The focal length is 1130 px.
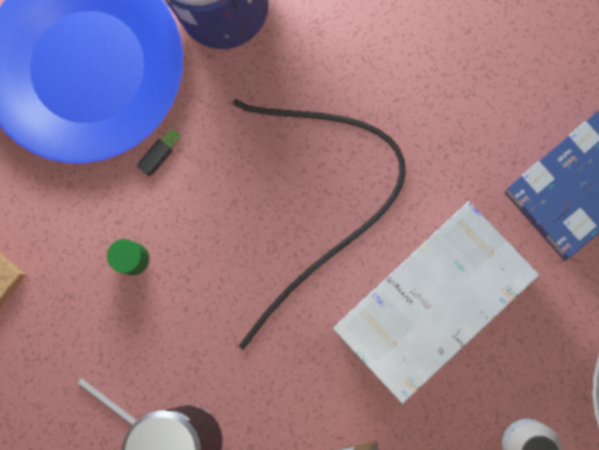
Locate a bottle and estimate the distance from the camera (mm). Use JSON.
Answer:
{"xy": [532, 447], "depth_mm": 911}

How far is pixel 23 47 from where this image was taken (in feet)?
3.66

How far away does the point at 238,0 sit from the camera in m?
0.99

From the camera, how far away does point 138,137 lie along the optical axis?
108.0cm

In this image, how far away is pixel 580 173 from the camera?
102.3cm

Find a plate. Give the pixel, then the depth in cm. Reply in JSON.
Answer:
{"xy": [80, 62], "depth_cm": 111.3}
